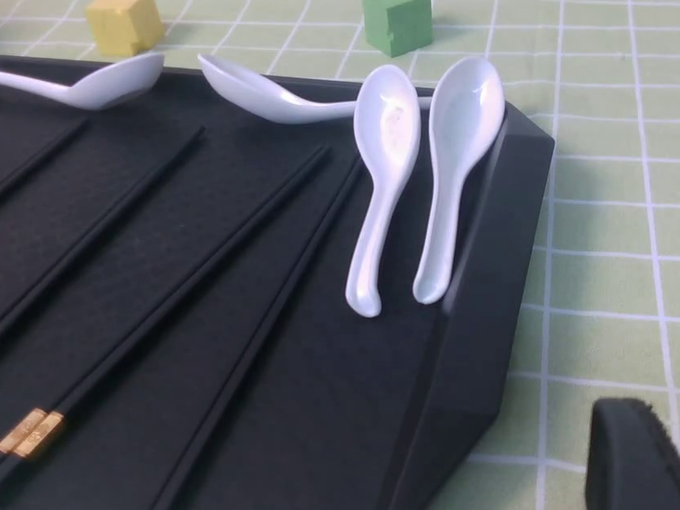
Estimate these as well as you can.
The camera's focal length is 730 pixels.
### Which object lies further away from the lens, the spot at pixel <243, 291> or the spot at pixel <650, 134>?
the spot at pixel <650, 134>

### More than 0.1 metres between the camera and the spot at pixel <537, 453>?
yes

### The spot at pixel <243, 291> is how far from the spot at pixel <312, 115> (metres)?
approx. 0.138 metres

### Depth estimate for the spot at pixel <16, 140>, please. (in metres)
approx. 0.493 metres

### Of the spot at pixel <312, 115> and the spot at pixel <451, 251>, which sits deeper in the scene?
the spot at pixel <312, 115>

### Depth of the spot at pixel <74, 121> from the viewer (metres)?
approx. 0.499 metres

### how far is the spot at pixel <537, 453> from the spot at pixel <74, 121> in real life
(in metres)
approx. 0.373 metres

